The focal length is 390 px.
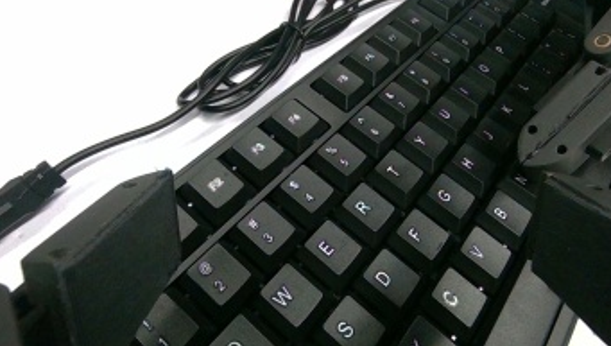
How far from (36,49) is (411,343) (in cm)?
19.4

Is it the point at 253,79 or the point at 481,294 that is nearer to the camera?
the point at 481,294

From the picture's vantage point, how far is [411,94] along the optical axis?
0.16 metres

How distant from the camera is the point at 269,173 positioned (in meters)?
0.13

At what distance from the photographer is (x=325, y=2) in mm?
216

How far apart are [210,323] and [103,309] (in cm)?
4.8

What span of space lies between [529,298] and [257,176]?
95mm

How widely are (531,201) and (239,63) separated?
132 millimetres

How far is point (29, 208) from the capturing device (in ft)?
0.43

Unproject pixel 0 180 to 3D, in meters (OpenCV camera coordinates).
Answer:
(-0.109, 0.003, 0.143)

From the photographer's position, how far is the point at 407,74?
163mm

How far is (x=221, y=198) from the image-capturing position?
12.4 cm

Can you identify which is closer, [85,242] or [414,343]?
[85,242]

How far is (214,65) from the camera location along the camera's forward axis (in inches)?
6.97

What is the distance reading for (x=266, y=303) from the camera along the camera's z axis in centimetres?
11.0

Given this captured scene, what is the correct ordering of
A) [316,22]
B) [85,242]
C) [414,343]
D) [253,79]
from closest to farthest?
[85,242] < [414,343] < [253,79] < [316,22]

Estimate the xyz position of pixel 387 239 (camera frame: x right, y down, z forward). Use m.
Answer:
(0.027, 0.022, 0.128)

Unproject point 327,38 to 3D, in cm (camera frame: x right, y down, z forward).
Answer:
(1.1, -6.9, 19.8)

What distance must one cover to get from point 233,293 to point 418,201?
6.9 centimetres

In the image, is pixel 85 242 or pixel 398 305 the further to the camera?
pixel 398 305

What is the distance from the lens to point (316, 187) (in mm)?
130

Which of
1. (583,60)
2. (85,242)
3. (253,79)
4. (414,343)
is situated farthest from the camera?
(253,79)
